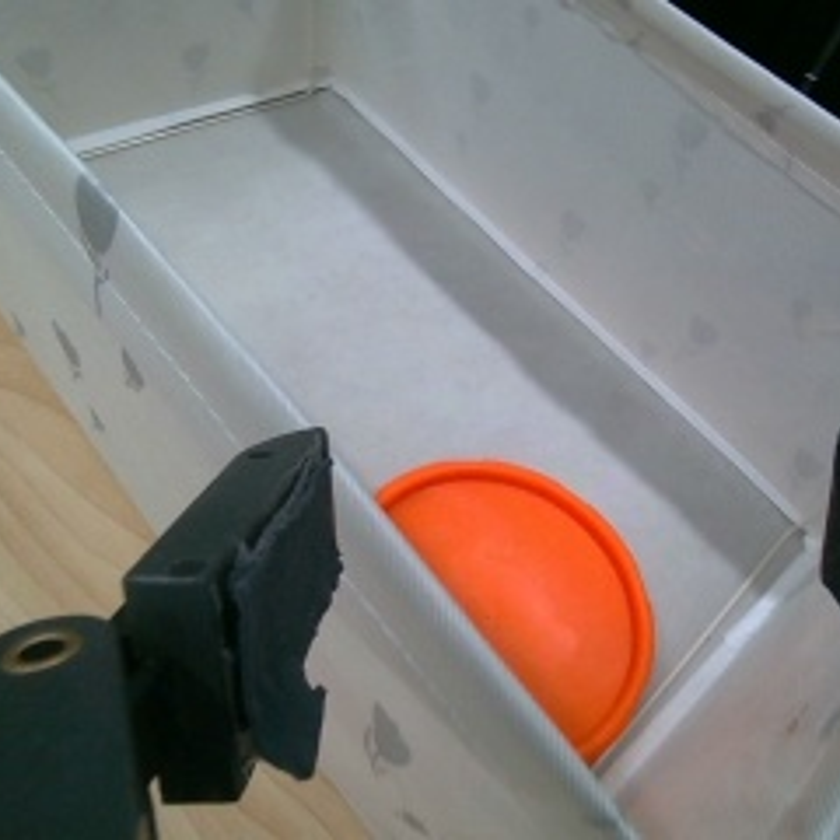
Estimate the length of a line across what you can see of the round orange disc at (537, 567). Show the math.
True span ≈ 13.7 cm
Edges: (455, 464), (643, 699)
Span in the image = √((643 − 455)² + (699 − 464)²) = 301 px
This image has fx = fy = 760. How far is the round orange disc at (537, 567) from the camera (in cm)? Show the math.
Distance = focal length × true span ÷ span in the image = 760 × 13.7 ÷ 301 = 34.6 cm
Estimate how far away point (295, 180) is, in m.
0.482
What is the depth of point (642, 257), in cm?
42.8
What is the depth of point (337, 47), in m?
0.522
